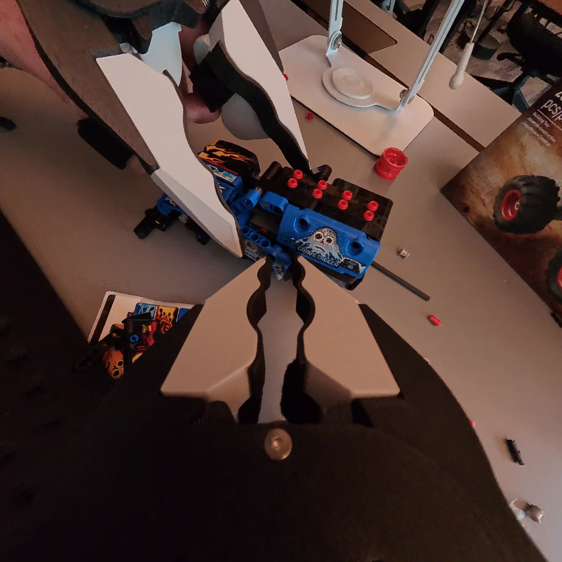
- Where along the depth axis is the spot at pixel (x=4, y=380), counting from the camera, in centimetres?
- 13.2 cm
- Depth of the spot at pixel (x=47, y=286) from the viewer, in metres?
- 0.167 m
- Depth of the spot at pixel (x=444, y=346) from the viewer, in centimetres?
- 21.3 cm
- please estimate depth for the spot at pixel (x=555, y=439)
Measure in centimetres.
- 19.8 cm
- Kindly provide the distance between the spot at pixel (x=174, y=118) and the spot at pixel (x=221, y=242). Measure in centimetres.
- 6.3 cm
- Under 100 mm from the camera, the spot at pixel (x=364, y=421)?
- Yes
